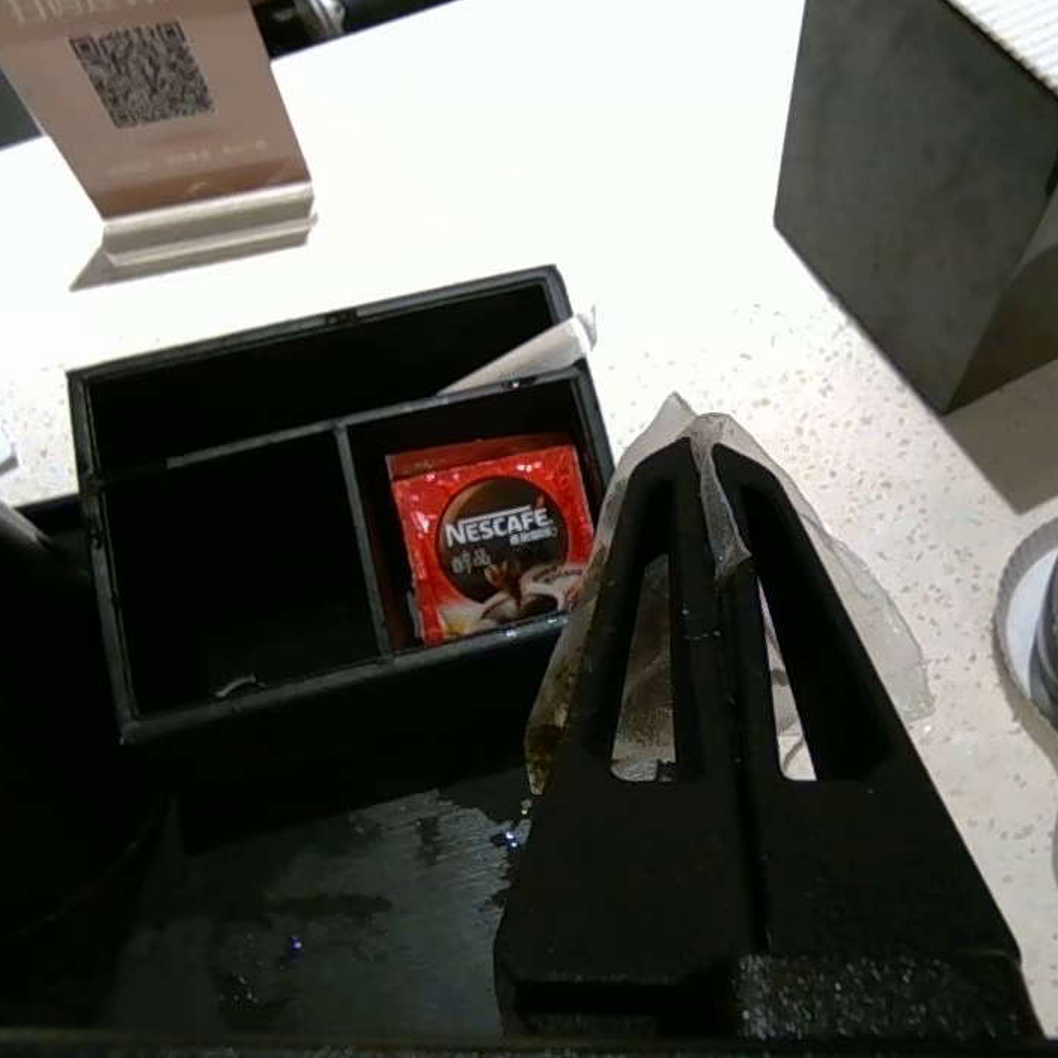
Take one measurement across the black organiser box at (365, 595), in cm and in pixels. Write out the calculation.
Physical span ~ 15.7 cm
Edge pixels: (306, 319), (403, 769)
Span in pixels = sqrt((403 - 306)**2 + (769 - 319)**2) = 460 px
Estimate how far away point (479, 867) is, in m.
0.330
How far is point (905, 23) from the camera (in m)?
0.323
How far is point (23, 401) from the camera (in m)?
0.422
